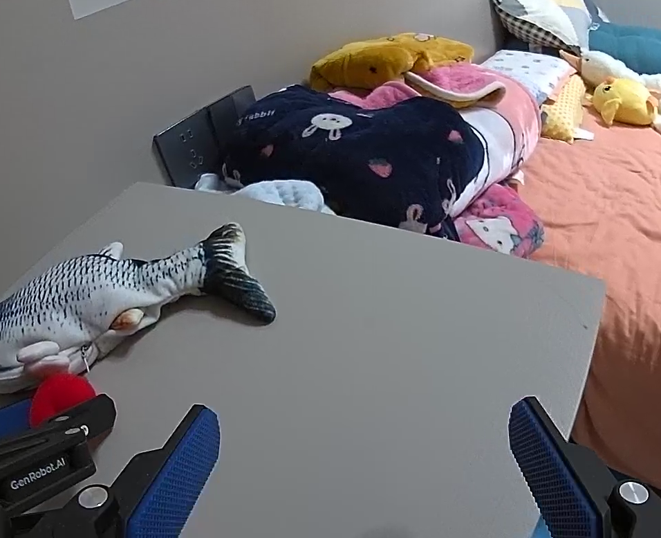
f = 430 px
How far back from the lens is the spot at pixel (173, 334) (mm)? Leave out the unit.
249
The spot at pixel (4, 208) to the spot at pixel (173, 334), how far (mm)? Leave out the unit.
285
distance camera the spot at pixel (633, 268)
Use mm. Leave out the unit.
560
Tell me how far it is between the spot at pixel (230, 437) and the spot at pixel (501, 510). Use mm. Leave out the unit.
125
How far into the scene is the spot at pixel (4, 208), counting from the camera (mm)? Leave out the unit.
345
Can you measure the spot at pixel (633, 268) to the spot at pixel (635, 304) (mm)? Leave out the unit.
77
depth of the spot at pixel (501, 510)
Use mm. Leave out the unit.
133
